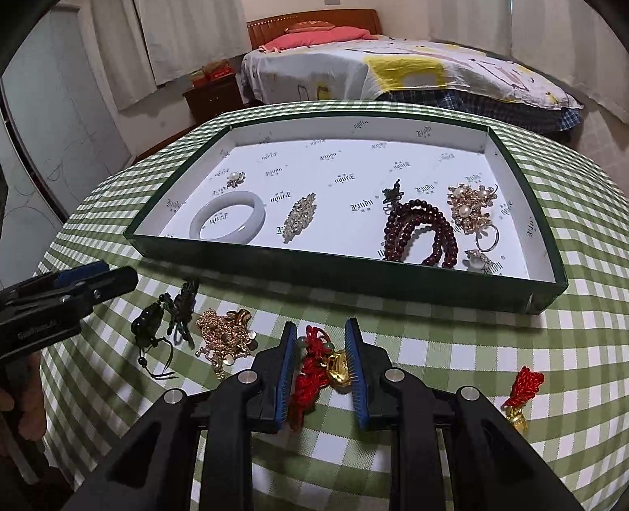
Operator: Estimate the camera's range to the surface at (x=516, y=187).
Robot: 15 cm
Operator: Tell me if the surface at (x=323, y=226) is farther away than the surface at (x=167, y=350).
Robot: yes
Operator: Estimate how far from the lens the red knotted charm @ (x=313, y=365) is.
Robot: 11 cm
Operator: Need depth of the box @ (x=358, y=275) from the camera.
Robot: 12 cm
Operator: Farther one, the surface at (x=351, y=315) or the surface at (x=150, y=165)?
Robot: the surface at (x=150, y=165)
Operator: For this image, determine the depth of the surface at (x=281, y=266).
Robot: 14 cm
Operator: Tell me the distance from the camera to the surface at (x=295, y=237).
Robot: 18 cm
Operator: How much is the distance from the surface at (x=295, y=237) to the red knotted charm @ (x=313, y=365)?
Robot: 9 cm
